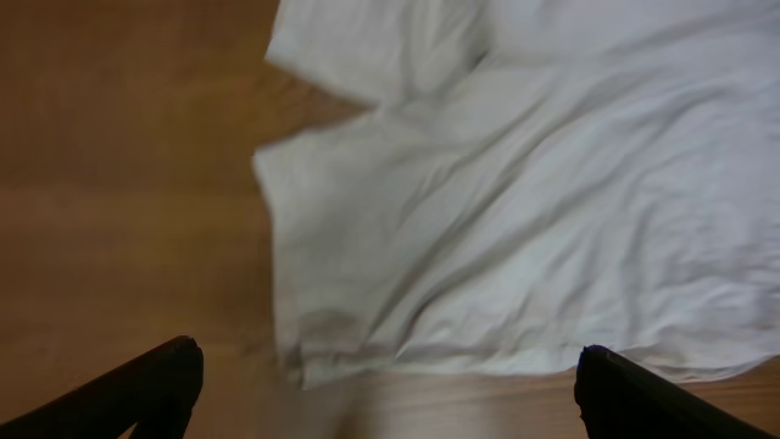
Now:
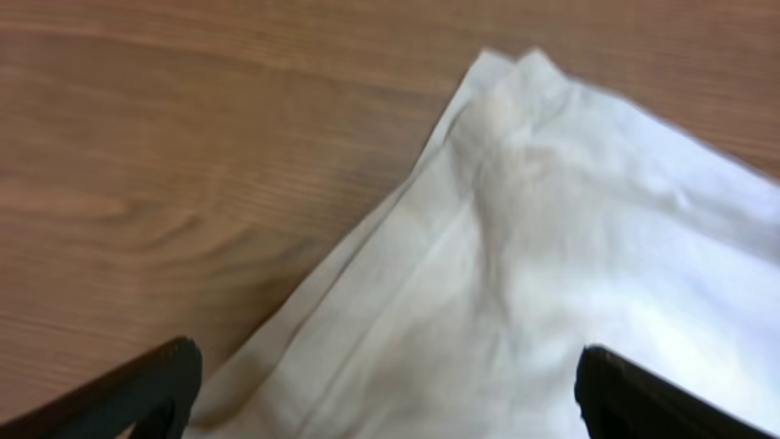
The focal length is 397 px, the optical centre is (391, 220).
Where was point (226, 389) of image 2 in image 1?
[325, 161]
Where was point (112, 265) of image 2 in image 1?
[253, 113]
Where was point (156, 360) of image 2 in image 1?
on the gripper
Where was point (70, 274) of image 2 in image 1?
[233, 122]
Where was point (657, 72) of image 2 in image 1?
out of view
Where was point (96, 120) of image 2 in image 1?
[223, 38]
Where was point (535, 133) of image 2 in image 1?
out of view
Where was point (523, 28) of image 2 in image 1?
out of view
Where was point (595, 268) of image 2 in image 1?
[500, 65]
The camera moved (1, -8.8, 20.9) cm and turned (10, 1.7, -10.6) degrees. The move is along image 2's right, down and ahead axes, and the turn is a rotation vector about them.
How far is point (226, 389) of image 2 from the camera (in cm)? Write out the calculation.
Match in image 1: (325, 161)
Lens distortion: small
Without the rotation = (325, 161) rotated by (-10, -1.7, 10.6) degrees = (319, 218)
Parallax in y = 218 - 389 = -171 px
Pixels from centre = 218 - 220 = -2 px
Depth = (focal length * move down - pixels from centre * move ahead) / parallax = (397 * (-8.8) - (-2) * 20.9) / (-171) = (-3493.6 - (-41.8)) / (-171) = -3451.8 / (-171) = 20.2 cm
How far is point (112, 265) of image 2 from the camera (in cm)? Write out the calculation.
Match in image 1: (253, 113)
Lens distortion: small
Without the rotation = (253, 113) rotated by (-10, -1.7, 10.6) degrees = (260, 160)
Parallax in x = 260 - 112 = 148 px
Pixels from centre = 260 - 391 = -131 px
Depth = (focal length * move right - pixels from centre * move ahead) / parallax = (397 * 1 - (-131) * 20.9) / 148 = (397 - (-2737.9)) / 148 = 3134.9 / 148 = 21.2 cm
